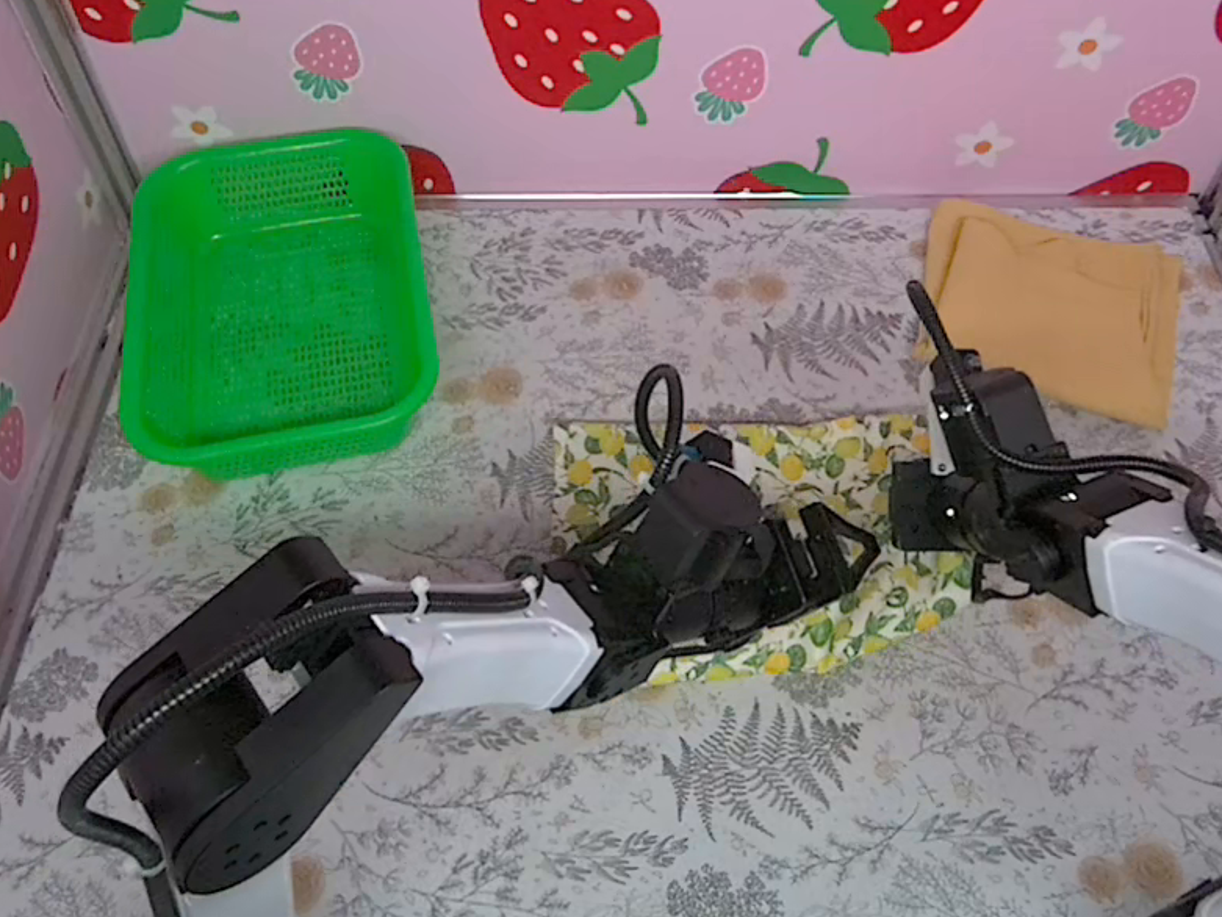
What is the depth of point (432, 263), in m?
1.189
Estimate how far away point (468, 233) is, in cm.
122.5
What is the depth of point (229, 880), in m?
0.492
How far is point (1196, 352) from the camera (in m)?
1.117
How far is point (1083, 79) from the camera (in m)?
1.160
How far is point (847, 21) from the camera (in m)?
1.108
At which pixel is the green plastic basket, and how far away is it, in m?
(277, 316), 1.138 m
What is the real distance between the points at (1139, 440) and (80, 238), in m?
1.063
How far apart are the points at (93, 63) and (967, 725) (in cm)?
100.3
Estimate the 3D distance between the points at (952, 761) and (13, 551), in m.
0.822
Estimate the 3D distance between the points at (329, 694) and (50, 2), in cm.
83.3
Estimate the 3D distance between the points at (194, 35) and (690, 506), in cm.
73.1
